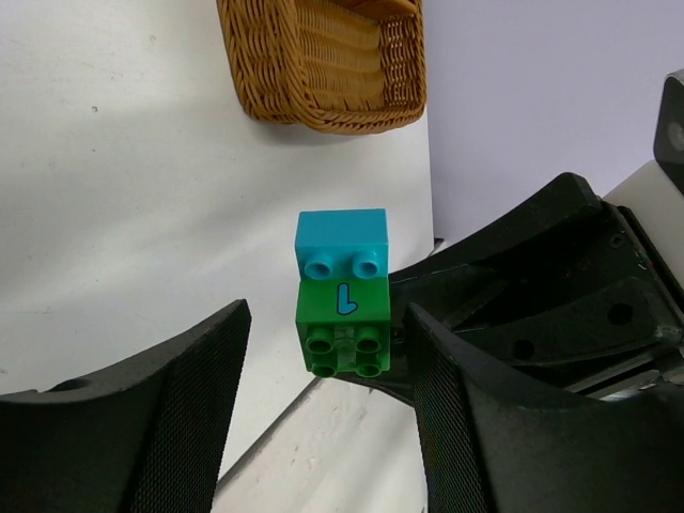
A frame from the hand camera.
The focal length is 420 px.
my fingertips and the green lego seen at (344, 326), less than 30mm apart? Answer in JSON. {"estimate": true}
